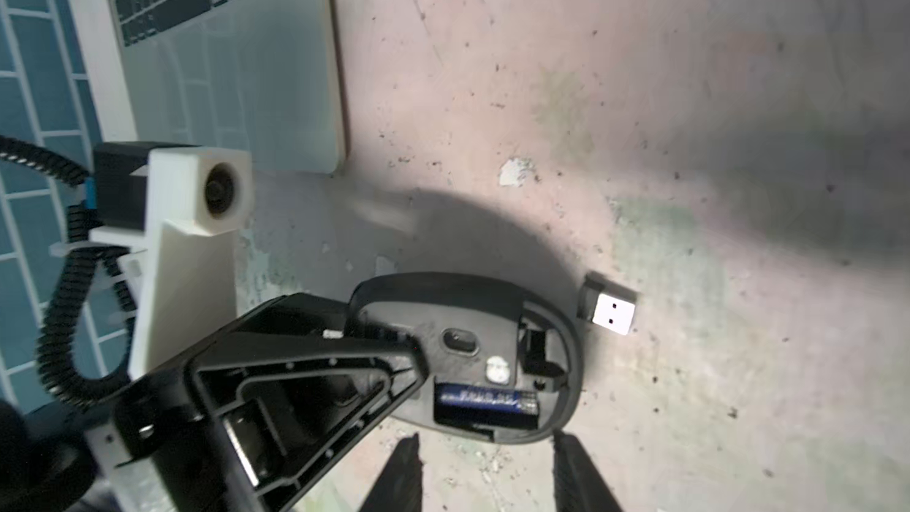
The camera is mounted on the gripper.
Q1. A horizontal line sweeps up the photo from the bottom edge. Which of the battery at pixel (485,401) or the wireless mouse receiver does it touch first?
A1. the battery

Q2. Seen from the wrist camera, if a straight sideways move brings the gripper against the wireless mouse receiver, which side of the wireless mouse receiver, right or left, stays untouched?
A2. right

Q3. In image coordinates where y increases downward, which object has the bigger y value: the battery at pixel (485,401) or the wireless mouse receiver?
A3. the battery

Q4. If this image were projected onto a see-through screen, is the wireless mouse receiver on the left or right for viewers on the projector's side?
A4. right

